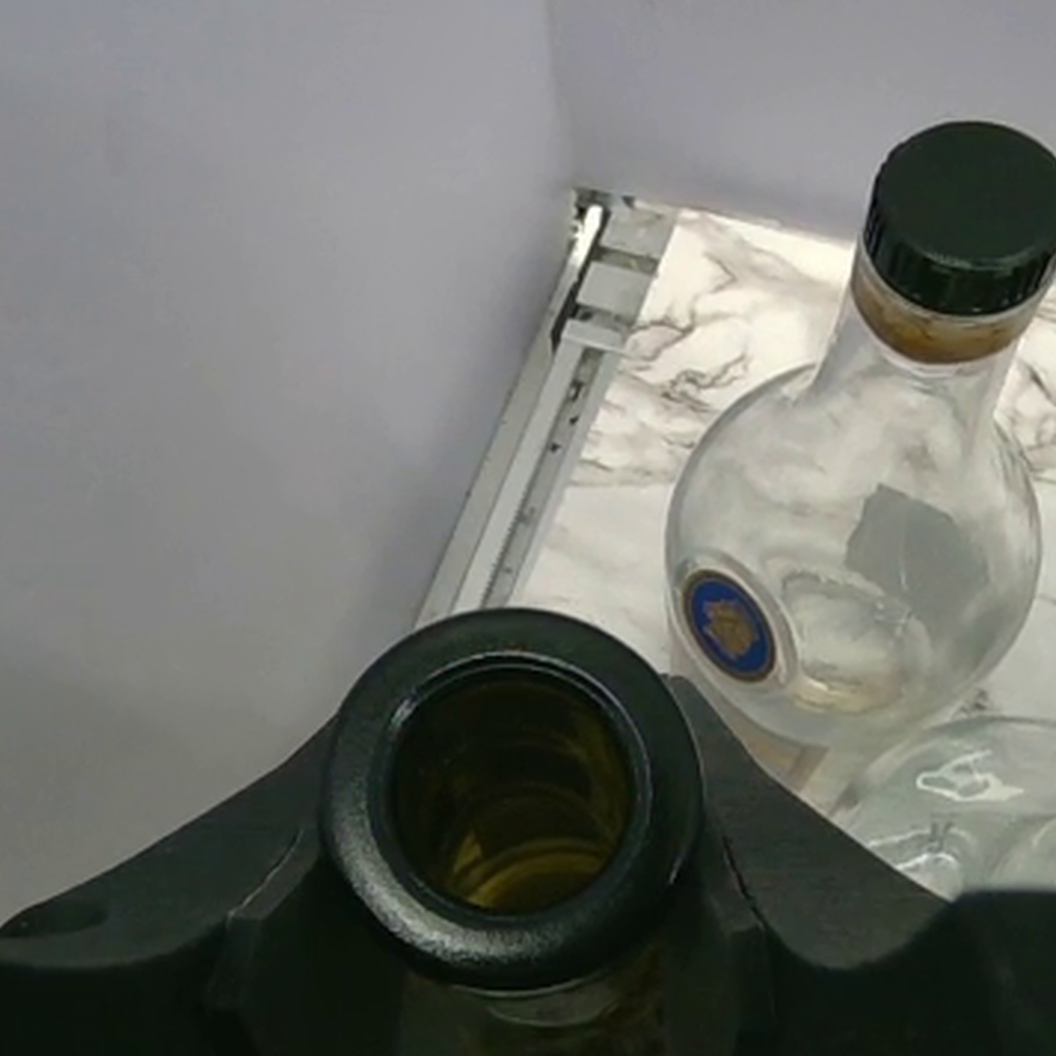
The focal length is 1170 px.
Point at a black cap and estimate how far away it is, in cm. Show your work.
Position in the image: (971, 206)
Edges: (929, 307), (1005, 130)
Size in the image = sqrt((1005 - 929)^2 + (307 - 130)^2) = 193 px
Actual size: about 2.9 cm
Distance from the camera = focal length * actual size / size in the image = 1170 * 2.9 / 193 = 17.6 cm
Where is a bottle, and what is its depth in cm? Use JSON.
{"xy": [852, 538], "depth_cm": 24.2}
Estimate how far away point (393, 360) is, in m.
0.365
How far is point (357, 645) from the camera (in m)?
0.401
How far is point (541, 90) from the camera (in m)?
0.432
